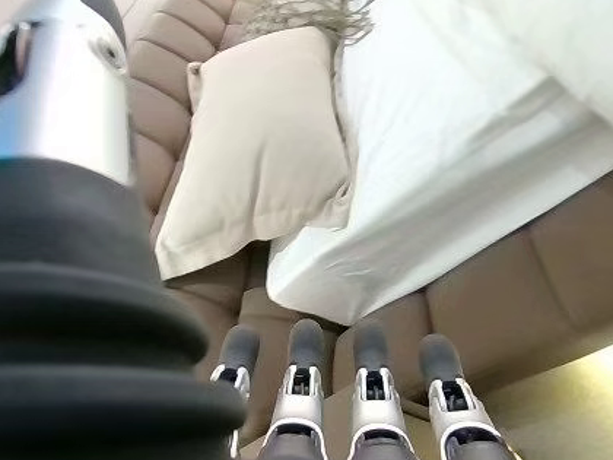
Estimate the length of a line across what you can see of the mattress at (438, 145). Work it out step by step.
Real size ≈ 54.3 cm
Edges: (290, 307), (523, 53)
Size in the image = √((523 - 290)² + (307 - 53)²) = 345 px
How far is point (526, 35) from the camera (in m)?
0.504
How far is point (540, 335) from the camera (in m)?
0.563
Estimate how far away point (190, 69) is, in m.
1.183
